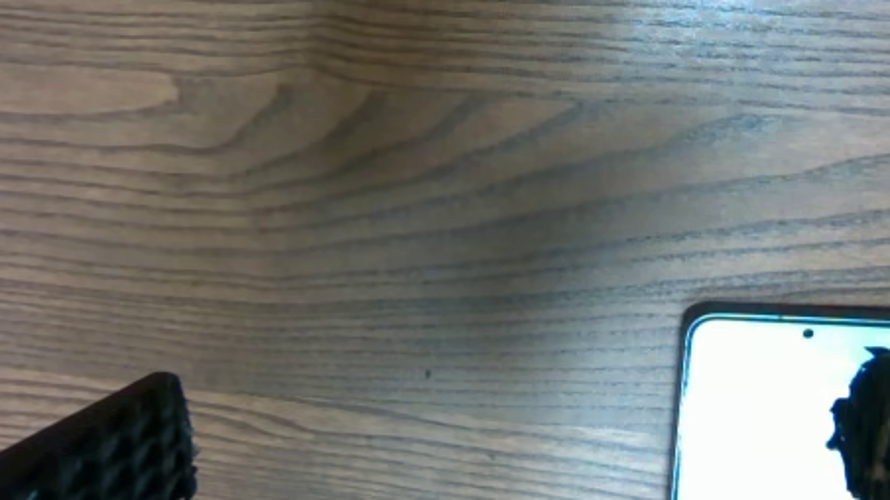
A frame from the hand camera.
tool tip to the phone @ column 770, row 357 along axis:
94 mm
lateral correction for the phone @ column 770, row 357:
right
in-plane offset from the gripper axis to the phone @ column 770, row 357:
right: 91 mm and down: 73 mm
